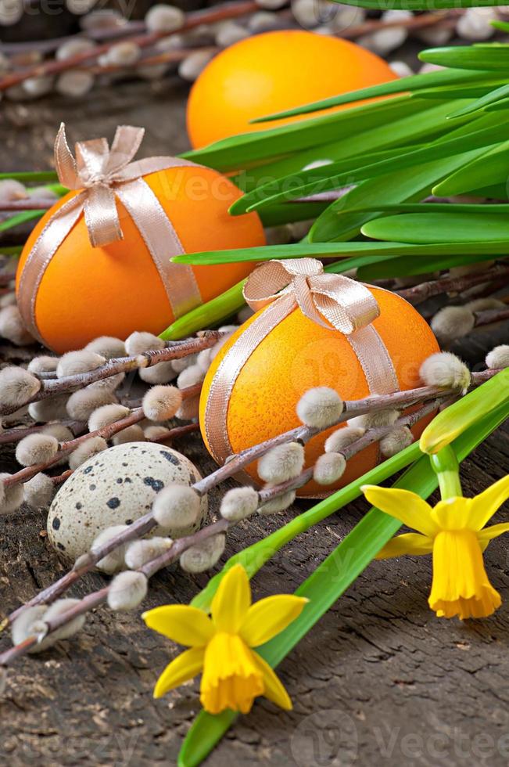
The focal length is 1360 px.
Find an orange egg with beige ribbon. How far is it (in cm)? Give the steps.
Position in the image: (127, 243)
Edges: (21, 308), (230, 181)
Size in the image = sqrt((230 - 21)^2 + (308 - 181)^2) = 245 px
Real size ≈ 5.9 cm
Depth = focal length * real size / size in the image = 1360 * 5.9 / 245 = 32.8 cm
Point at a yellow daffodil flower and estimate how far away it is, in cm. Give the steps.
Position in the image: (226, 644)
Edges: (155, 697), (288, 594)
Size in the image = sqrt((288 - 155)^2 + (697 - 594)^2) = 168 px
Real size ≈ 3.0 cm
Depth = focal length * real size / size in the image = 1360 * 3.0 / 168 = 24.3 cm
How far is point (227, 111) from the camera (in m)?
0.405
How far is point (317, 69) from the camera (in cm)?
39.9
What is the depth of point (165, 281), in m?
0.325
